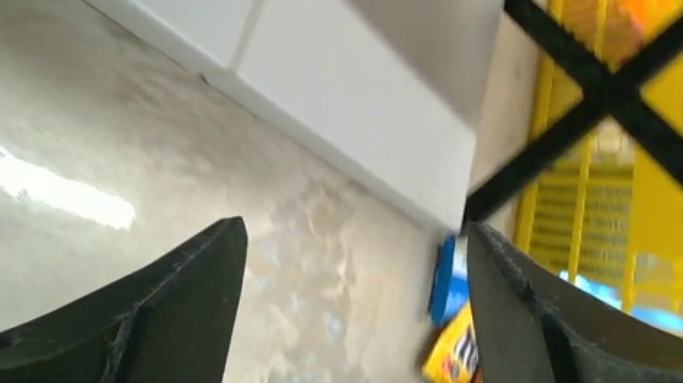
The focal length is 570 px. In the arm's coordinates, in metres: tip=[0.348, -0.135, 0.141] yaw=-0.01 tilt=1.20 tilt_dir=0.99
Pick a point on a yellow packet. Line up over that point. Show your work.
Yellow packet: at (452, 361)
Going straight down, the gripper lands at: (96, 212)
Error right in the picture ≈ 0.265 m
Error up in the picture ≈ -0.124 m
Picture right, in the arm's axes = (cos(yaw), sin(yaw)) = (cos(-0.01), sin(-0.01)) = (1.000, -0.010)
Picture up, in the arm's axes = (-sin(yaw), cos(yaw)) = (0.010, 1.000)
Move = error right · picture right + error up · picture up = 0.265 · (1.000, -0.010) + (-0.124) · (0.010, 1.000) = (0.264, -0.127) m
New position = tip + move = (0.348, -0.135) + (0.264, -0.127) = (0.612, -0.262) m
Distance to move = √(0.264² + (-0.127)²) = 0.293 m
Lined up already (within 0.02 m)? 0.293 ≥ 0.02, so no
